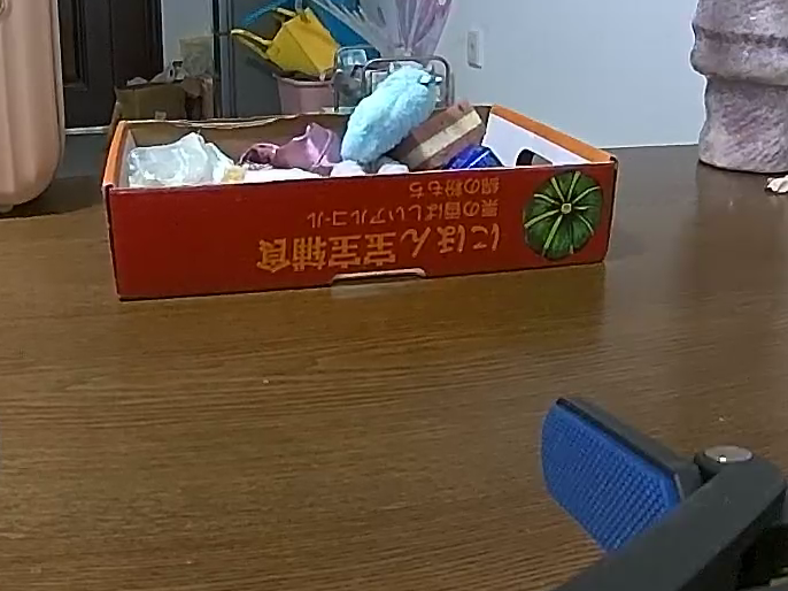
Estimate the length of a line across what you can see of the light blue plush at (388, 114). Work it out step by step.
Real span ≈ 8.6 cm
Endpoints: (344, 159), (429, 74)
Span in pixels = √((429 - 344)² + (159 - 74)²) = 120 px
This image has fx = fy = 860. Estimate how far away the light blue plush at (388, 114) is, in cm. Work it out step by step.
Depth = focal length × real span / span in pixels = 860 × 8.6 / 120 = 61.6 cm
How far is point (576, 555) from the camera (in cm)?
27.0
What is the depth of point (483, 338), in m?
0.45
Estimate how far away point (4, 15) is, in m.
0.65
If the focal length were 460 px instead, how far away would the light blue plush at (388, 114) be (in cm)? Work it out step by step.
Depth = focal length × real span / span in pixels = 460 × 8.6 / 120 = 33.0 cm
